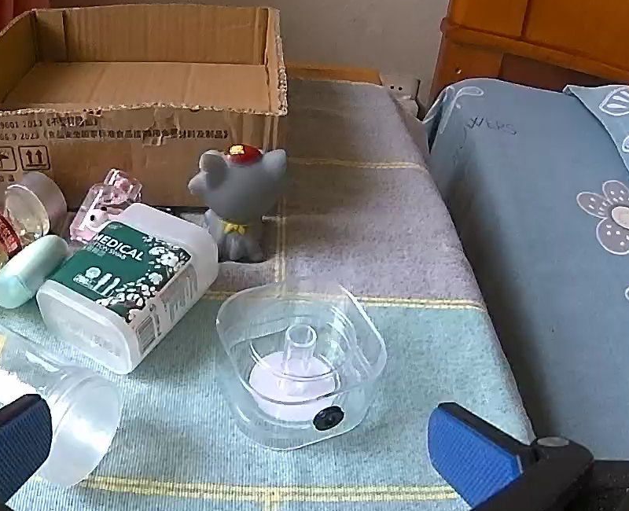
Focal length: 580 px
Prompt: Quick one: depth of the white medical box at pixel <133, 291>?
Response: About 27.7 cm

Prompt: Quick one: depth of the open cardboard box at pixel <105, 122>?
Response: About 33.9 cm

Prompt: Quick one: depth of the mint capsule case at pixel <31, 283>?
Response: About 27.6 cm

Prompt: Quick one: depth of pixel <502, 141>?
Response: About 75.5 cm

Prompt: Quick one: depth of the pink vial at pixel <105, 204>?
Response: About 33.6 cm

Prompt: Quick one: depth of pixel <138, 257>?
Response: About 29.4 cm

